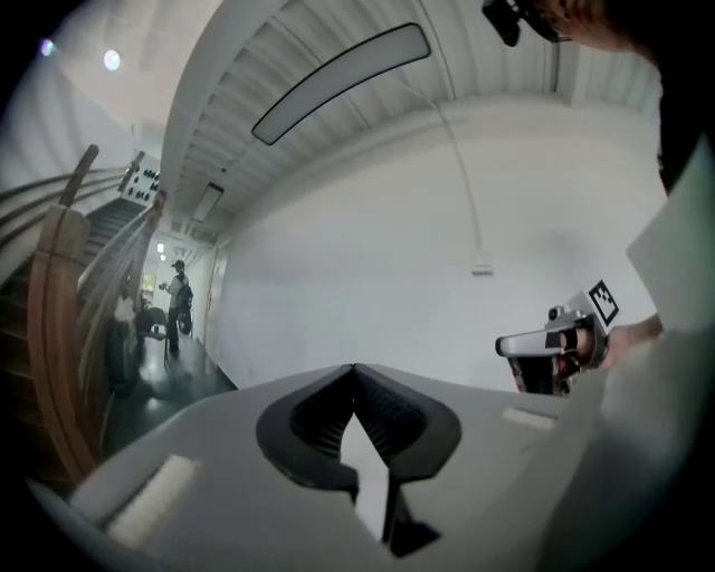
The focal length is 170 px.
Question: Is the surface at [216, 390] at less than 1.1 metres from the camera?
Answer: No

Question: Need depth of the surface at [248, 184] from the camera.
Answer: 1.92 metres

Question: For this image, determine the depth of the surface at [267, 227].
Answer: 1.75 metres

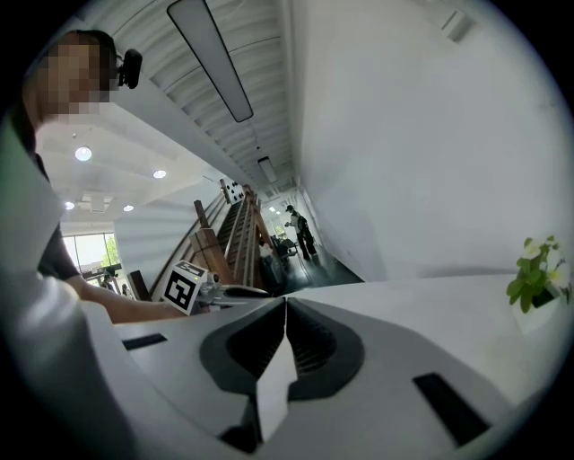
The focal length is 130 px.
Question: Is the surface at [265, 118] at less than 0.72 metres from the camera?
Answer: No

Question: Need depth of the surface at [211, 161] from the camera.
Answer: 1.80 metres

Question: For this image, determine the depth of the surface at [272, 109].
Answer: 1.53 metres

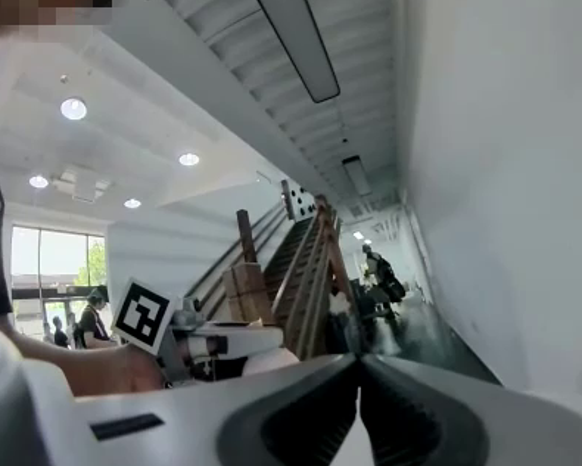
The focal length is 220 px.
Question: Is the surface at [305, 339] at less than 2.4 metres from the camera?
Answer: Yes

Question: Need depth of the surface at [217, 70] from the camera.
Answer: 1.41 metres

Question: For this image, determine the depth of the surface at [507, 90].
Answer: 0.38 metres

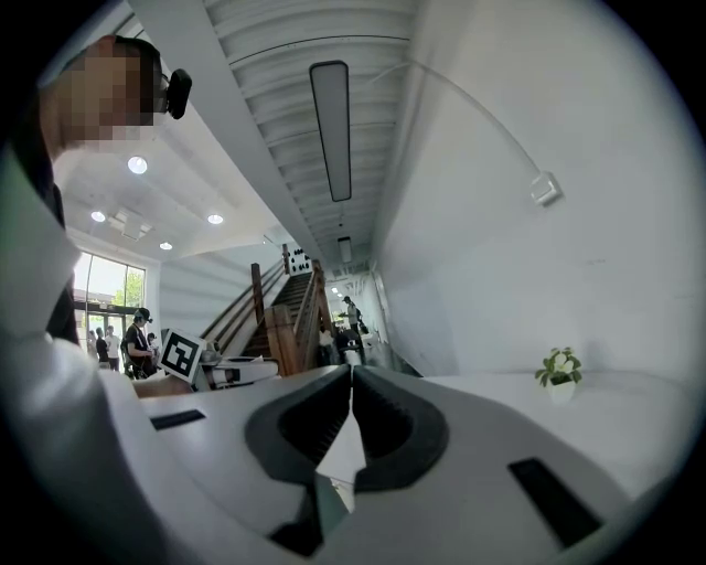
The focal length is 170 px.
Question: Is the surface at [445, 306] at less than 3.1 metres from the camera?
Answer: Yes

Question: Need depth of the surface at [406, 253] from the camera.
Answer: 1.86 metres

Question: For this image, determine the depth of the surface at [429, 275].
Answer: 1.41 metres

